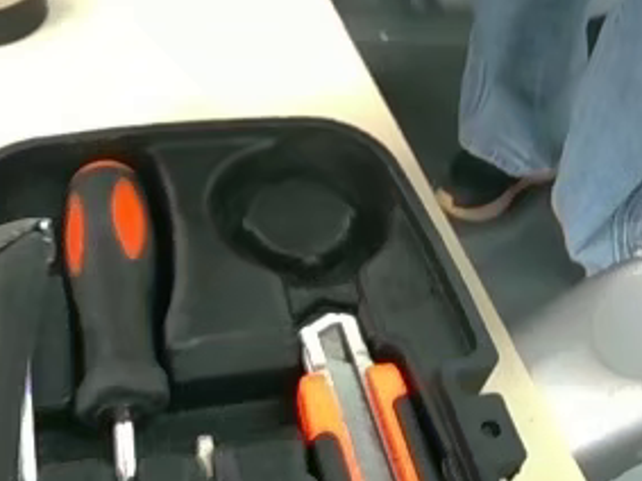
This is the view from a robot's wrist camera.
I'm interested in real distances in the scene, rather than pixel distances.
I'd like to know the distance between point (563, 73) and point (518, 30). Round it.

Roughly 4in.

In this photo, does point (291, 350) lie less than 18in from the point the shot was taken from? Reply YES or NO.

YES.

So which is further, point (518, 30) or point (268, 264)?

Point (518, 30).

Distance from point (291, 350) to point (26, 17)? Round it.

Roughly 8in.

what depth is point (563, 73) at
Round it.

Roughly 44in.

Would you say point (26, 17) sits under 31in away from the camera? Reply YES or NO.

YES.

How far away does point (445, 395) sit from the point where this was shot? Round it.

Roughly 9in.

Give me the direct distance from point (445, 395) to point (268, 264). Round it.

Roughly 3in.

